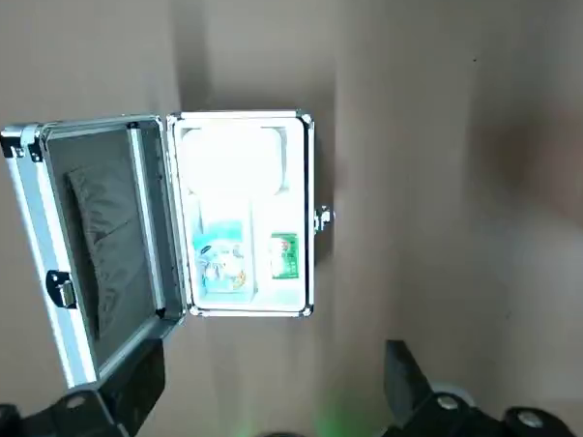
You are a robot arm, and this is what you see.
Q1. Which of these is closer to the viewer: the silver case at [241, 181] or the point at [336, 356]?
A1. silver case at [241, 181]

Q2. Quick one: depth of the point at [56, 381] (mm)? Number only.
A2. 680

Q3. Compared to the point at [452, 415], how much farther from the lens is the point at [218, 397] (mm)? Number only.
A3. 587

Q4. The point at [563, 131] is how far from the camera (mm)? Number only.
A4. 507

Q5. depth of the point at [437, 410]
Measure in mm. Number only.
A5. 91

